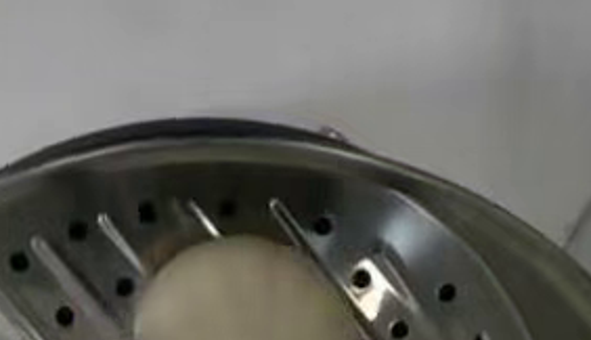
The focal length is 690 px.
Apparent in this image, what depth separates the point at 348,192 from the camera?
0.244 meters

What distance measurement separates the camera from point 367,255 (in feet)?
0.827

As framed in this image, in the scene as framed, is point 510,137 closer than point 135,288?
No

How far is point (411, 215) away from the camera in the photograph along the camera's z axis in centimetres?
24.9

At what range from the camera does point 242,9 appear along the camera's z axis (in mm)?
380

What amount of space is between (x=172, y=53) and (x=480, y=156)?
188mm

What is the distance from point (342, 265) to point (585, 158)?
23.9 centimetres

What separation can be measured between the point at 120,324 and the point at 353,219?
9.1 cm

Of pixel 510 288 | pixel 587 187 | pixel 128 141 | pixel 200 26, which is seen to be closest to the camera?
pixel 128 141

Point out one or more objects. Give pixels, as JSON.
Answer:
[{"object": "steamed baozi", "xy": [248, 330]}]

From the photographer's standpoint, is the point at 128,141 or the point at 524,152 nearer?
the point at 128,141

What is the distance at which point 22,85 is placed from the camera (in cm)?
35.9

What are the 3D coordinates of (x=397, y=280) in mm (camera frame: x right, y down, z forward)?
(36, 40, 255)

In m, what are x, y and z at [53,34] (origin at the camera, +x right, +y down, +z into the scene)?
(-0.131, -0.073, 0.361)

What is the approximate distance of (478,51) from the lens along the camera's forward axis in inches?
16.16

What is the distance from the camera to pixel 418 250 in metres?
0.255

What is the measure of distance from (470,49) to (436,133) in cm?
5.1

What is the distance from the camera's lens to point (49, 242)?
228 mm
